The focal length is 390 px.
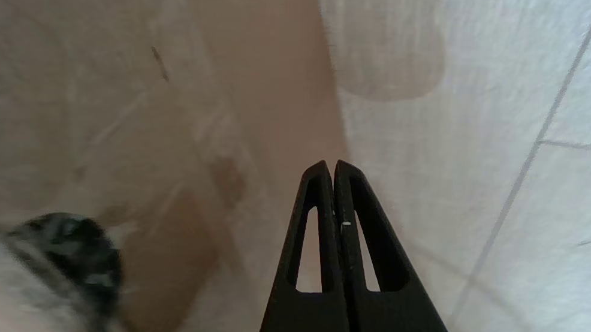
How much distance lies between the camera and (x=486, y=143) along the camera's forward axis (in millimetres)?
185

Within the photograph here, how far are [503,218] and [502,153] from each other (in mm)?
49

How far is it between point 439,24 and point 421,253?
161 millimetres

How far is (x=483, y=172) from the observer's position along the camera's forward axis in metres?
0.198

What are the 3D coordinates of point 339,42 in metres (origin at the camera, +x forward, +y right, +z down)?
(0.173, 0.019, -0.054)

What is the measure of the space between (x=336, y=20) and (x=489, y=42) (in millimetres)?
62

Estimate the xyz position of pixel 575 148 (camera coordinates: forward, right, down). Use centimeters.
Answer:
(17.4, 12.7, -0.8)

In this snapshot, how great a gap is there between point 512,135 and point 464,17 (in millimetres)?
62

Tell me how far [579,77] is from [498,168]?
0.056 meters

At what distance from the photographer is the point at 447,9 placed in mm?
150

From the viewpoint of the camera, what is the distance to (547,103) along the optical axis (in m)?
0.163

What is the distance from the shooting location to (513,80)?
0.527 feet

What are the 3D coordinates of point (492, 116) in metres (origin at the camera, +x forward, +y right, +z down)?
(0.175, 0.089, -0.022)

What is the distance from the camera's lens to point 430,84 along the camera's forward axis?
173mm

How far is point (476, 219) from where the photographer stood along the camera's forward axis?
223mm

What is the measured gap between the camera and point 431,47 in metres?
0.161

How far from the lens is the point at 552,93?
16.0cm
